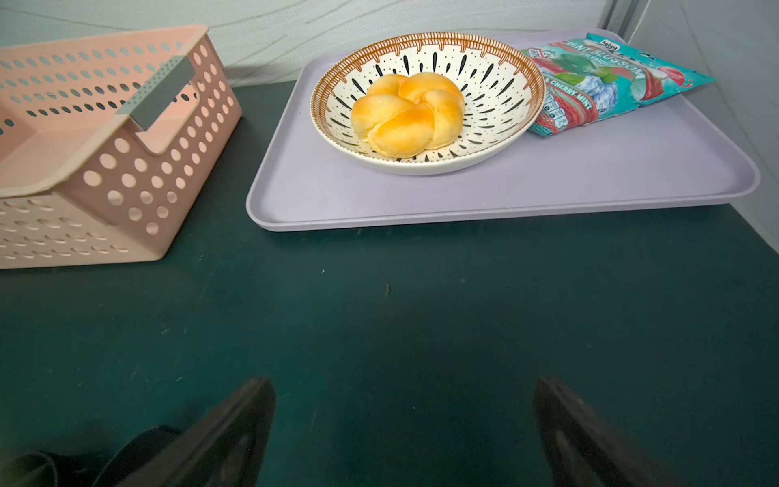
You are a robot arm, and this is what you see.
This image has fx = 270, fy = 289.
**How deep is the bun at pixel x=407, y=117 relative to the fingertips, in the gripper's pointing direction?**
The bun at pixel x=407, y=117 is 18.3 cm ahead.

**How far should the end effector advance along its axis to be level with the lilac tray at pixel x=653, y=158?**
The lilac tray at pixel x=653, y=158: 16.9 cm.

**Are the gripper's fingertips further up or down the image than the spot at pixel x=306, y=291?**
In the image, the gripper's fingertips appear further down.

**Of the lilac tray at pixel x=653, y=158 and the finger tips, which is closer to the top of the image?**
The lilac tray at pixel x=653, y=158 is closer to the top edge than the finger tips.

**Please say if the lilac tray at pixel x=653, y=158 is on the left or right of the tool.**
Confirmed: right.

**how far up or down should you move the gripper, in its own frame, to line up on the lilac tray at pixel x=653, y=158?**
It's 4.1 cm up in the gripper's frame.

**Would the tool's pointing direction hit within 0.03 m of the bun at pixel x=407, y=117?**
no

